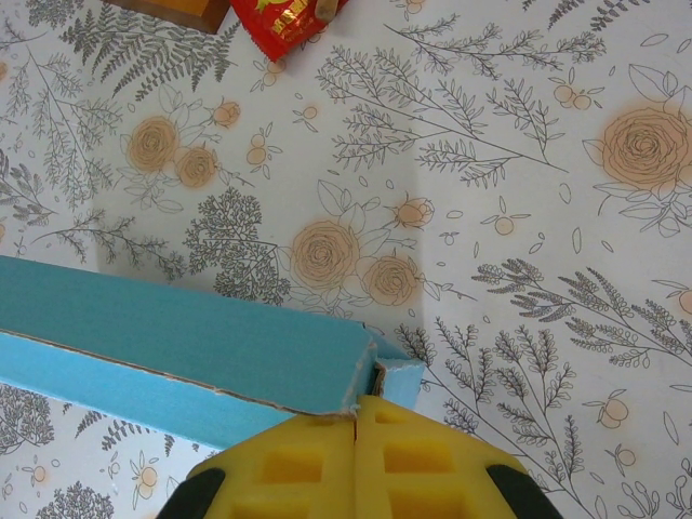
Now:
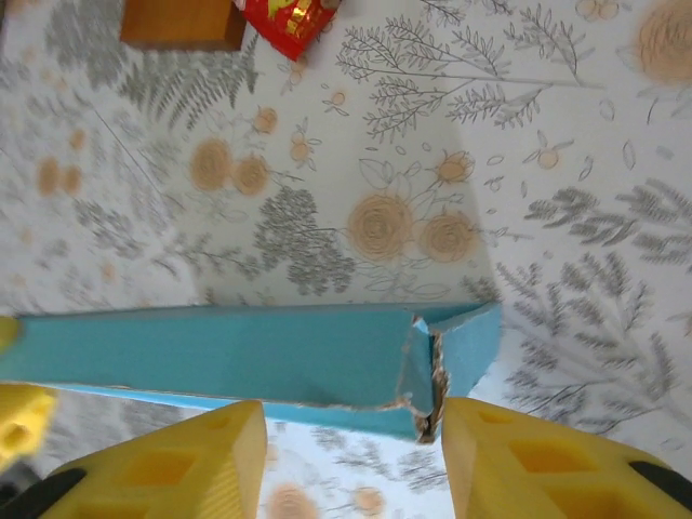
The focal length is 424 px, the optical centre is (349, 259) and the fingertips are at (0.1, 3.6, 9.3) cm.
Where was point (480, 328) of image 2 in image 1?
[410, 379]
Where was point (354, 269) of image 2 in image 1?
[288, 292]
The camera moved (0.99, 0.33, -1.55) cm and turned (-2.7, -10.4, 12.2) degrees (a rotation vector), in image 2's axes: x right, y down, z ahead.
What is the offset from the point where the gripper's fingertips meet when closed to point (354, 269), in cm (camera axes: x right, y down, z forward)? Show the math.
In image 1: (288, 292)
Lens distortion: small
With the camera's turn undone = (288, 292) rotated by (2.7, 10.4, -12.2) degrees = (371, 276)
Disparity in x = 371 − 354 = 17 px
Pixels from centre = 371 − 349 = 22 px
Depth = (focal length × move right − pixels from centre × move ahead) ÷ disparity = (424 × 0.99 − 22 × (-1.55)) ÷ 17 = (419.76 − (-34.1)) ÷ 17 = 453.86 ÷ 17 = 26.7 cm
Right of the camera = (x − centre x) × depth ÷ focal length = (354 − 349) × 26.7 ÷ 424 = 0.3 cm
Down from the camera = (y − centre y) × depth ÷ focal length = (269 − 259) × 26.7 ÷ 424 = 0.6 cm
Offset = (right, down, depth) − fingertips = (0.3, 0.6, 26.7) − (0.1, 3.6, 9.3) = (0.2, -3.0, 17.4) cm
Between the fingers? no
